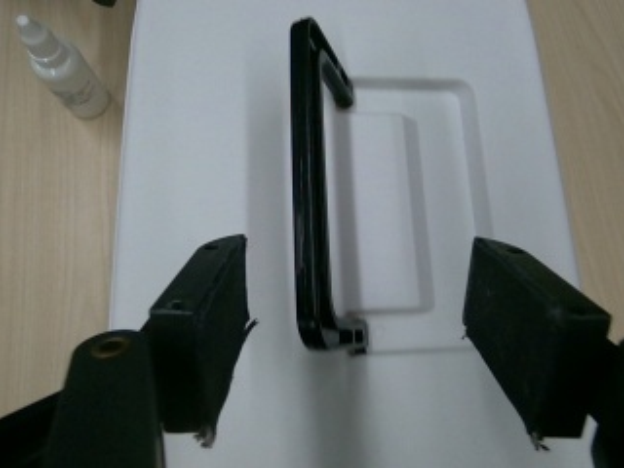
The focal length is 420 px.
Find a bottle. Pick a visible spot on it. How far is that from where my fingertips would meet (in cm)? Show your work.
Where the fingertips would meet: at (348, 266), depth ≈ 11.2 cm
Bottle: at (61, 69), depth ≈ 26.3 cm
Ahead = object depth - fingertip depth = 26.3 - 11.2 = 15.1 cm
Right of the fingertips ≈ -16.7 cm
Down from the fingertips ≈ -11.2 cm
Straight-line distance = sqrt(ahead^2 + right^2 + down^2) = sqrt(15.1^2 + (-16.7)^2 + (-11.2)^2) = 25.1 cm
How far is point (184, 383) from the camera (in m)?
0.07
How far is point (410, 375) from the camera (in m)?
0.15
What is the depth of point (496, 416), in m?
0.15
